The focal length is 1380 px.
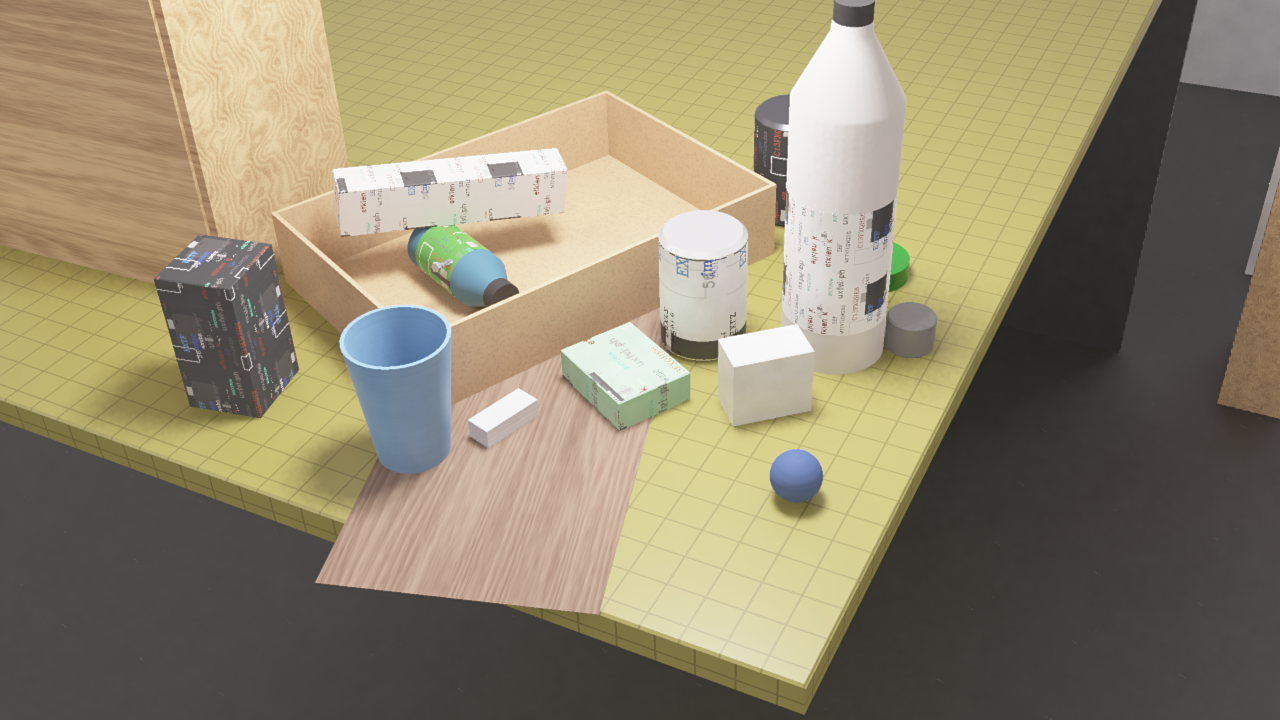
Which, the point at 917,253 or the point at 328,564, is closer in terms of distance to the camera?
the point at 328,564

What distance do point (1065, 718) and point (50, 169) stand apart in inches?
59.52

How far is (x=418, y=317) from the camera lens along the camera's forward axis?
1.059 metres

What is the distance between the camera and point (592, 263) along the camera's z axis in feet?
3.820

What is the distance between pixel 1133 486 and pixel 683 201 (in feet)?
4.299

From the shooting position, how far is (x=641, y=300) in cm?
122.2

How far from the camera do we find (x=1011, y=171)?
1421 millimetres

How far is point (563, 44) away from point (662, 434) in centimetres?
76.8

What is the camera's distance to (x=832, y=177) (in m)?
1.045

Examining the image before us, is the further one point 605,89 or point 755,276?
point 605,89

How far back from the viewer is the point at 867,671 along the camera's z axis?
6.717ft

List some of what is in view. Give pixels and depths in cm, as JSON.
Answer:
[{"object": "box", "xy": [765, 375], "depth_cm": 108.1}]

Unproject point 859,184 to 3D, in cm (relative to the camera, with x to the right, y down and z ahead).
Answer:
(16.7, -13.3, 104.7)

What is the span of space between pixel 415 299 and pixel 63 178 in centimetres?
34.3

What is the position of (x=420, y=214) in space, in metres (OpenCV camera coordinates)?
(-0.198, -0.131, 1.244)

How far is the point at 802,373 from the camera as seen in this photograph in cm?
109.0

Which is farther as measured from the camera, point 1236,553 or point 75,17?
point 1236,553

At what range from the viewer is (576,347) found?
114.7cm
